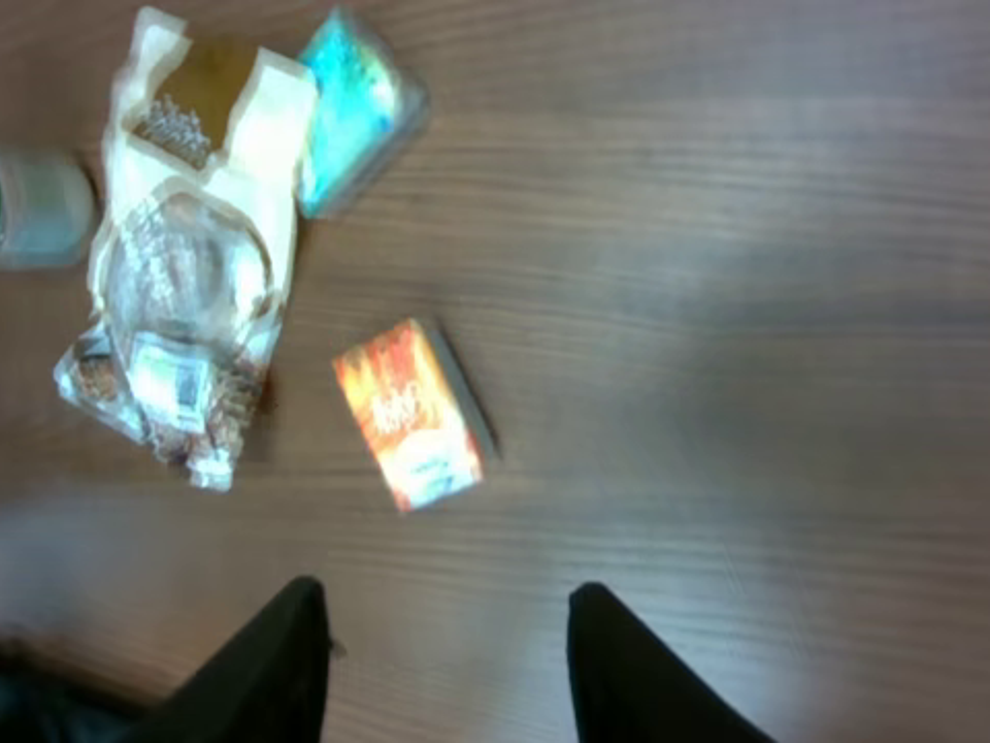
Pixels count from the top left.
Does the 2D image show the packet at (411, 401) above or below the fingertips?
above
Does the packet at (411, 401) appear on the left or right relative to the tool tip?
left
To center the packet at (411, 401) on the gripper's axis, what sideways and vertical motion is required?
left: 2.1 cm; down: 6.9 cm
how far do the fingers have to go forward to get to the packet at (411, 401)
around 20.0 cm
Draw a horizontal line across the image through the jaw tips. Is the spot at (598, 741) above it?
no
